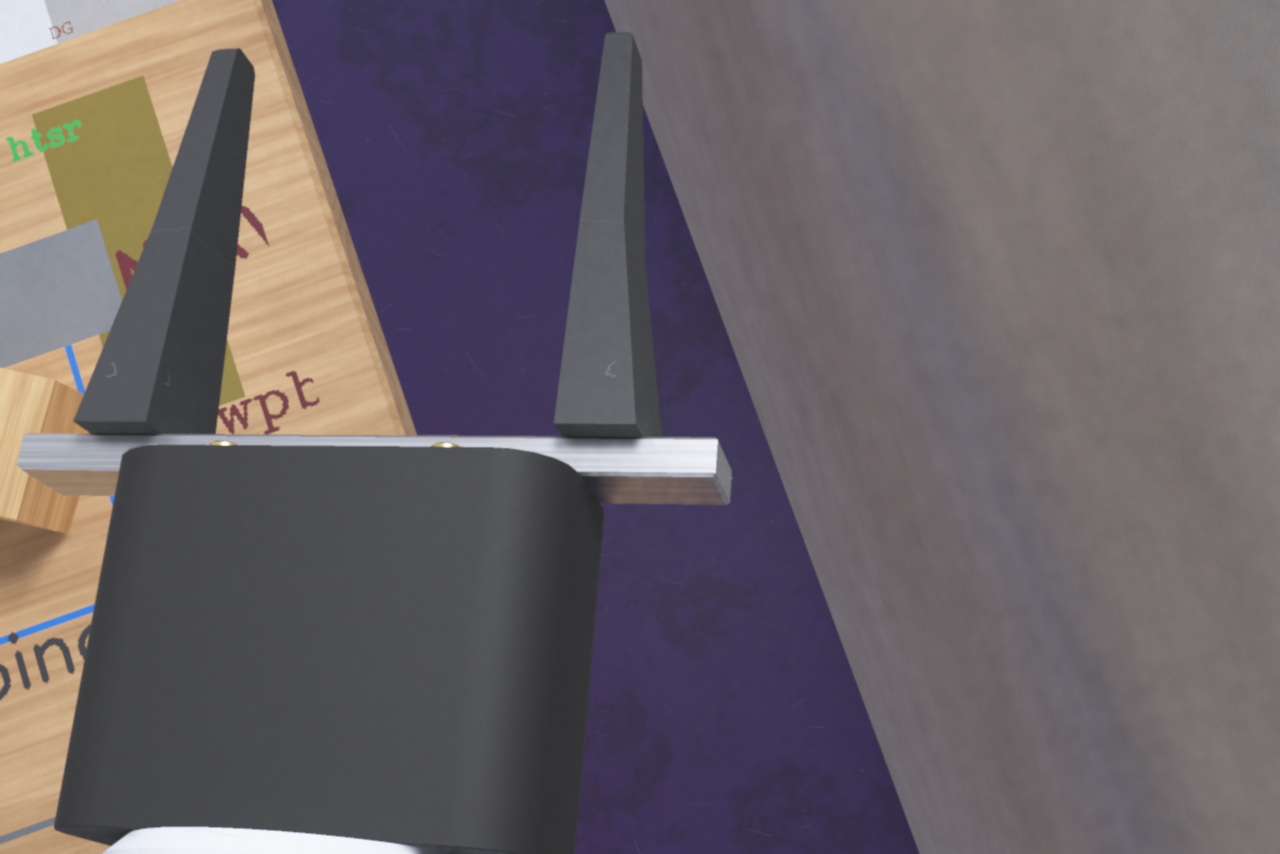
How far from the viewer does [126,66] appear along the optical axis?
49.8 centimetres

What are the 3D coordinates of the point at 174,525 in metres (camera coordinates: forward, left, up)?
(0.252, 0.066, -0.014)

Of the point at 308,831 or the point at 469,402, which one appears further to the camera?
the point at 469,402

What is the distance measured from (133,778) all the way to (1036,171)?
0.656 ft

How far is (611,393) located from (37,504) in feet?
0.818

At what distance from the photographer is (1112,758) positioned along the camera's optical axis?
0.460m

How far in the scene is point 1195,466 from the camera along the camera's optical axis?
1.006ft

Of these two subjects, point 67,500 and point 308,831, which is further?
point 67,500

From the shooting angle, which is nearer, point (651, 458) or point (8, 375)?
point (651, 458)

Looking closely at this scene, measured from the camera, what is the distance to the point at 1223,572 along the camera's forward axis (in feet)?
1.023

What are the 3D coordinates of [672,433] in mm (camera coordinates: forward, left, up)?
(1232, -23, -5)

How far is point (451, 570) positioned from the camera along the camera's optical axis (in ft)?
0.792

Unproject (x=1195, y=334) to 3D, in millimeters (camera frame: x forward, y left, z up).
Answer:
(283, -88, 15)

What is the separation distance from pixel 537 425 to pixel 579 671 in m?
0.985

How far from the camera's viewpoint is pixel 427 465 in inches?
9.74

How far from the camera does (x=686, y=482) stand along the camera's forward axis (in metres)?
0.255

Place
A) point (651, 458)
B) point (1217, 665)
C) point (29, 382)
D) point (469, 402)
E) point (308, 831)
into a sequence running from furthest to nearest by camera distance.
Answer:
1. point (469, 402)
2. point (29, 382)
3. point (1217, 665)
4. point (651, 458)
5. point (308, 831)

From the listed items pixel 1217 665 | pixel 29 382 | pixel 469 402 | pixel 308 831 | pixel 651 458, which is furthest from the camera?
pixel 469 402

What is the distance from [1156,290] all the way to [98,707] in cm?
17.9

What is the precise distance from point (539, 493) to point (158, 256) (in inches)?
3.12

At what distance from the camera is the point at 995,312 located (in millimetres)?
414

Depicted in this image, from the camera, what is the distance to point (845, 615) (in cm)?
110.0

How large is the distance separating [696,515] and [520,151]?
11.44 inches
